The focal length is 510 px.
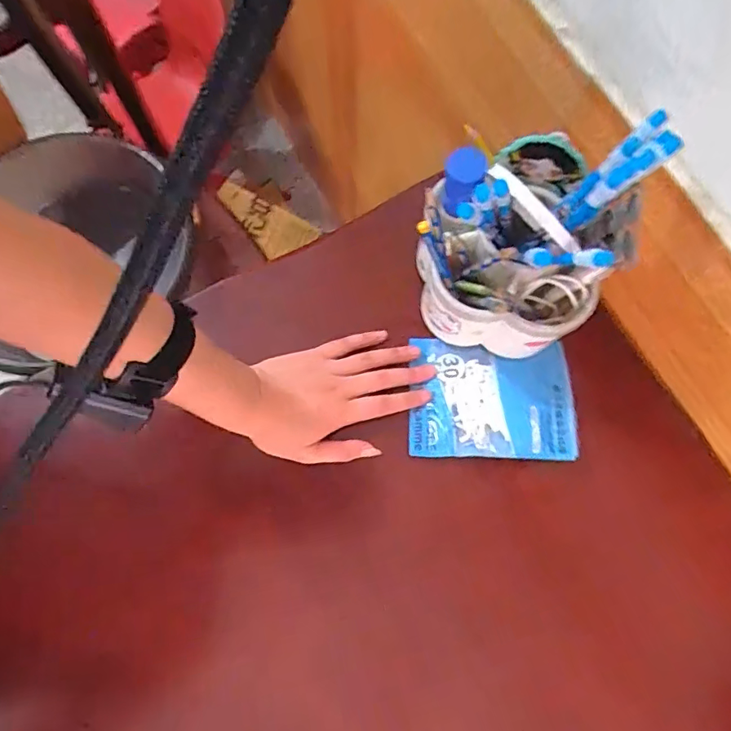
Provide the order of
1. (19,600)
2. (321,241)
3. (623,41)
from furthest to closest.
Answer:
1. (321,241)
2. (19,600)
3. (623,41)

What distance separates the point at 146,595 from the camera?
463mm

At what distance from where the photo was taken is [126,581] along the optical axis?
1.496ft

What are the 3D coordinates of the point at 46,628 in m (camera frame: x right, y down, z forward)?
(-0.277, 0.229, 0.442)

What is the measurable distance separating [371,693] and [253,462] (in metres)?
0.256

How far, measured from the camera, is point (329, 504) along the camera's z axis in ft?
1.531

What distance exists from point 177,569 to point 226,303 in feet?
1.269

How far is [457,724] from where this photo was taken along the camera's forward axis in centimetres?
47.3

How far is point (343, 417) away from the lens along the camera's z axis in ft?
1.464

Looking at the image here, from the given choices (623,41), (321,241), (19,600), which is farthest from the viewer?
(321,241)

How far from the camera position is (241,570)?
1.567 feet

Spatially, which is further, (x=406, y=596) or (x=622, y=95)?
(x=406, y=596)

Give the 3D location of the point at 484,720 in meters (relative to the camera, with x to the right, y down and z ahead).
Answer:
(0.110, 0.328, 0.469)

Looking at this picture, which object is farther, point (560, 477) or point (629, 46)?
point (560, 477)

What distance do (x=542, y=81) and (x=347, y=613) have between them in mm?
500

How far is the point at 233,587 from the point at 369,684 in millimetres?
161

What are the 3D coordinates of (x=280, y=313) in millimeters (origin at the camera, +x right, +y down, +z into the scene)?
(-131, -79, 779)

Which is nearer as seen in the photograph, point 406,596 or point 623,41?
point 623,41

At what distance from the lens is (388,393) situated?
46.0cm

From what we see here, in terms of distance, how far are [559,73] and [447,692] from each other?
546 mm

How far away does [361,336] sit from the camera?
47.7 cm

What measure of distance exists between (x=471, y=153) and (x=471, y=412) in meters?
0.215

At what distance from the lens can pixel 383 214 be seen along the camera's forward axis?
0.594 m
